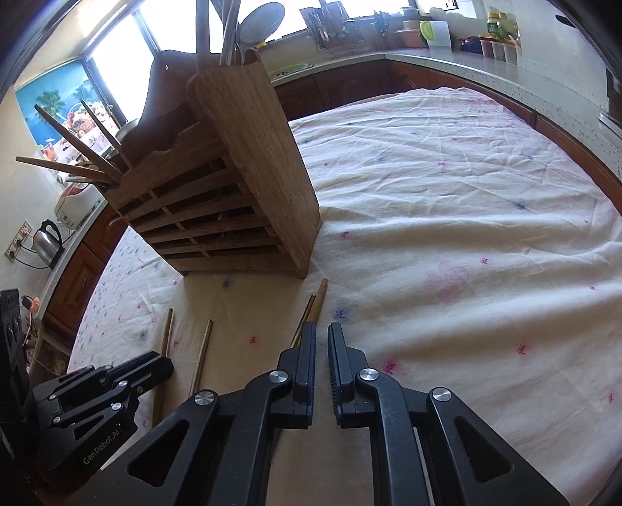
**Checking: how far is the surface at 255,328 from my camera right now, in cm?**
15.0 cm

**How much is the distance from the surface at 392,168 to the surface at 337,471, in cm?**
23.6 cm

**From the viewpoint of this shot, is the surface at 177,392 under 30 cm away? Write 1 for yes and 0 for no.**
1

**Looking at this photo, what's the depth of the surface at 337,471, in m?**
0.084 m

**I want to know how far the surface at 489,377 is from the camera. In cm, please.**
8.6 cm

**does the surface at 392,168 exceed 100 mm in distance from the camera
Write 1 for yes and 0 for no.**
1

